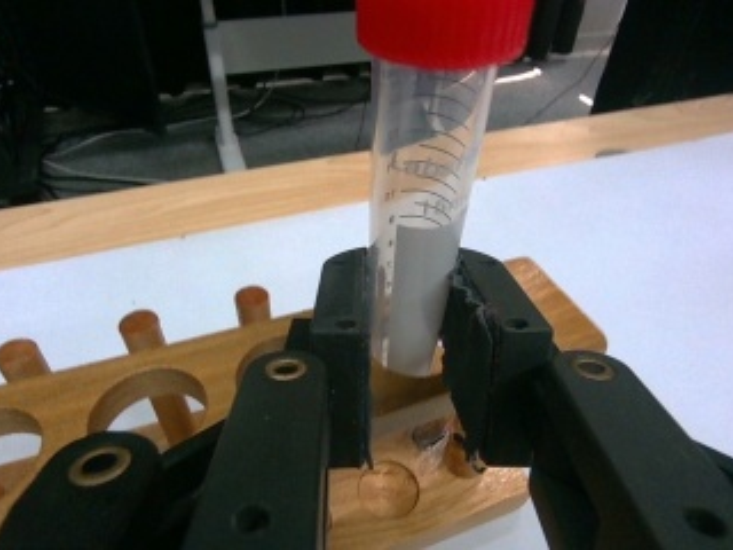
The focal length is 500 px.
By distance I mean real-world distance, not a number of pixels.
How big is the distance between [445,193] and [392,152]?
1.0 cm

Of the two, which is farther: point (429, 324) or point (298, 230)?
point (298, 230)

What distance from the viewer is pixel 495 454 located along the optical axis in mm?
80

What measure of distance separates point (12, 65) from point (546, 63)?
2.159 m

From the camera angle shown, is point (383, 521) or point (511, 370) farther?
point (383, 521)

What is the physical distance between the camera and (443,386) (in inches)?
3.92

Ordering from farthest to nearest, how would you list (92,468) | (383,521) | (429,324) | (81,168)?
(81,168) → (383,521) → (429,324) → (92,468)

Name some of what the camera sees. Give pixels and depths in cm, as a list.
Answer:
- wooden rack [104,402]: 10.3 cm

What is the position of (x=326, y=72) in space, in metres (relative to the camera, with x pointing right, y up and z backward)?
(-0.168, 0.846, -2.072)

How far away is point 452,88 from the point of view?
67mm

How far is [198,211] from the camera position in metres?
0.333

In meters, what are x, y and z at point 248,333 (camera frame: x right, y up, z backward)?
(-0.028, -0.014, -0.116)

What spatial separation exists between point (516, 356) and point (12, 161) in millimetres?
1474

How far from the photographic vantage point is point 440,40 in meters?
0.062

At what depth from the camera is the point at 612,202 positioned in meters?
0.326

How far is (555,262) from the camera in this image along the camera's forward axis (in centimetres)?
27.6

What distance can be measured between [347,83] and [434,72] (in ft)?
7.121

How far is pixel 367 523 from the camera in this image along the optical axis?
0.505 ft
